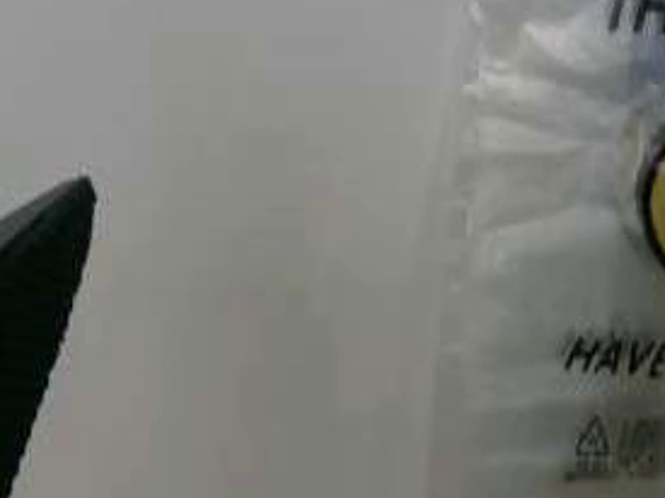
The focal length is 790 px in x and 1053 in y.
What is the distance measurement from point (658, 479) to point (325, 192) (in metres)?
0.25

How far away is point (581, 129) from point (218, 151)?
20.6 cm

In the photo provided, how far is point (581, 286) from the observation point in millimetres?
441

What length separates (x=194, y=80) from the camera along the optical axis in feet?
1.47

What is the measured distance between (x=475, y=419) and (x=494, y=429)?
1.2cm

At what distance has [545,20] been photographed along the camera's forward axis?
0.43 metres

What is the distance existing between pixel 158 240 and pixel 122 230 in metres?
0.02

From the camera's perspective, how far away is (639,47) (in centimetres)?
43.0

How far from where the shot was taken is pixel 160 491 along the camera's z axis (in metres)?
0.50

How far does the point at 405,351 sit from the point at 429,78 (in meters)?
0.13

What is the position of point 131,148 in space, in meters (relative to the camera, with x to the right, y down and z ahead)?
(-0.116, -0.044, 0.454)

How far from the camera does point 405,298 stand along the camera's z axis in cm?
48.0

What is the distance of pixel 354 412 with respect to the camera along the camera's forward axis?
49.2 cm

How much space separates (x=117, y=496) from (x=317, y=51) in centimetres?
24.1

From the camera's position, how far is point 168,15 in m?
0.44

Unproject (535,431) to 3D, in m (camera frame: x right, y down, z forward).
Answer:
(0.115, 0.077, 0.449)

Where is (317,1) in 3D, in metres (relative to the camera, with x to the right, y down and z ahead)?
(-0.008, -0.105, 0.443)

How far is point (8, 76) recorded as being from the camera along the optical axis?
44.3 cm
